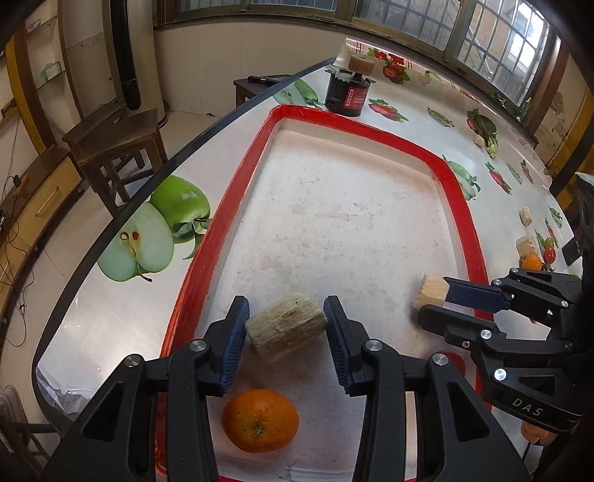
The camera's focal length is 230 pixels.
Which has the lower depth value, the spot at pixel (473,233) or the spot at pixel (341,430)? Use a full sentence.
Of the spot at pixel (473,233) and the spot at pixel (341,430), the lower depth value goes to the spot at pixel (341,430).

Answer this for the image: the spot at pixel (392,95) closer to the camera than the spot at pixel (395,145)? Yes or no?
no

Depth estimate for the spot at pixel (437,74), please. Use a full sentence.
Seen from the camera, the spot at pixel (437,74) lies at a depth of 33.5 centimeters.

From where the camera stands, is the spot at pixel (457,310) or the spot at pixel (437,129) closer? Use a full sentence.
The nearer to the camera, of the spot at pixel (457,310) and the spot at pixel (437,129), is the spot at pixel (457,310).

